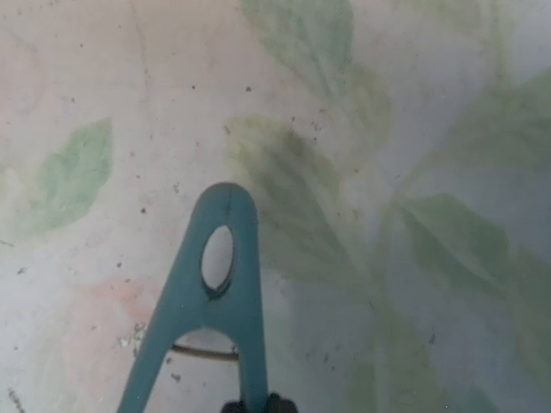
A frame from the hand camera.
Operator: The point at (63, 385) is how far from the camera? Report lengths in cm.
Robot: It's roughly 12.4 centimetres from the lens.
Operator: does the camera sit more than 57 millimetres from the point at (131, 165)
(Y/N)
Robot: Y
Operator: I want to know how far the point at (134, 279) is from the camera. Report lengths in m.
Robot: 0.126 metres.
